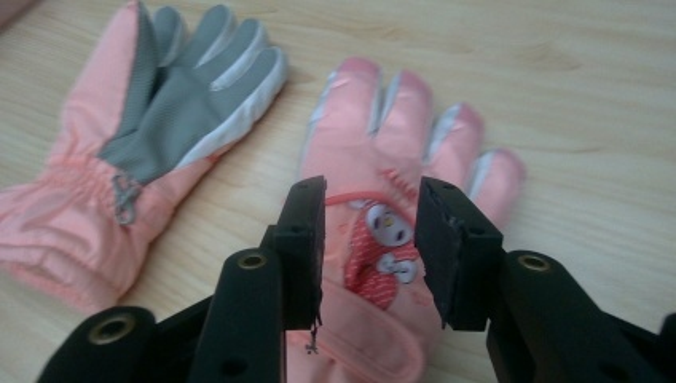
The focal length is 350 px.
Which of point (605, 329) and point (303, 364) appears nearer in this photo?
point (605, 329)

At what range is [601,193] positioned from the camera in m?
0.182

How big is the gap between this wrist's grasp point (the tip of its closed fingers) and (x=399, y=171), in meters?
0.059

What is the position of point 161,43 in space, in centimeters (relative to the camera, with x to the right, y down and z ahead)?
(-12.1, -10.1, 23.7)

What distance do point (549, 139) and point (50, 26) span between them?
433 millimetres

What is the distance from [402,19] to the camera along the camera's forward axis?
0.872 ft

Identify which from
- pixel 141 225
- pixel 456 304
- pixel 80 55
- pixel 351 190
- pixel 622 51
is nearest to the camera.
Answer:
pixel 456 304

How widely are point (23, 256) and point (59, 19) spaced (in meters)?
0.289

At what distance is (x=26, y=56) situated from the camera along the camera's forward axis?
30.8cm

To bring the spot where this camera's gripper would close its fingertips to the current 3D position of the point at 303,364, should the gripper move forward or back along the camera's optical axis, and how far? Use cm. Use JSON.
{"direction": "forward", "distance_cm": 2.6}

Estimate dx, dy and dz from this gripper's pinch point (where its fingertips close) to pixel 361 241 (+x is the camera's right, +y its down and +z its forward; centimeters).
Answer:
(0.1, 1.4, 2.9)

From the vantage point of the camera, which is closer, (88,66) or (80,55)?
(88,66)

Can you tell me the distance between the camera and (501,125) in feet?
0.688

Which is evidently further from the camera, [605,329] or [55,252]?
[55,252]

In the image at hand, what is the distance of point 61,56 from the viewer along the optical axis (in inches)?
11.85

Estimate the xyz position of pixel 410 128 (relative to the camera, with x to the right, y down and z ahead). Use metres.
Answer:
(0.037, -0.032, 0.177)

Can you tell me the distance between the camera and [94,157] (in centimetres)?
18.8

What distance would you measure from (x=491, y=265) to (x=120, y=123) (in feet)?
0.674

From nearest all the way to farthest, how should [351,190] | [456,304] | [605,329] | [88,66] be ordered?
[605,329] < [456,304] < [351,190] < [88,66]

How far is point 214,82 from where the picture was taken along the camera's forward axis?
0.221m

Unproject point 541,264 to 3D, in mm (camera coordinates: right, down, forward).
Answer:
(40, 14, 68)

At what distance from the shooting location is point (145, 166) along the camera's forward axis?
18.7cm

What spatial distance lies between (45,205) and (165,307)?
76mm

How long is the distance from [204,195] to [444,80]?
17.2 centimetres

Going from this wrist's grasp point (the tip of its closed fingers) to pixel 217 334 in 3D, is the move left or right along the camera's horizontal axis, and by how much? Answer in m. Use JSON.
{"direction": "left", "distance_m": 0.027}

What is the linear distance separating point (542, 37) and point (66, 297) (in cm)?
32.6

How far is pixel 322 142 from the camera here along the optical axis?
0.177 m
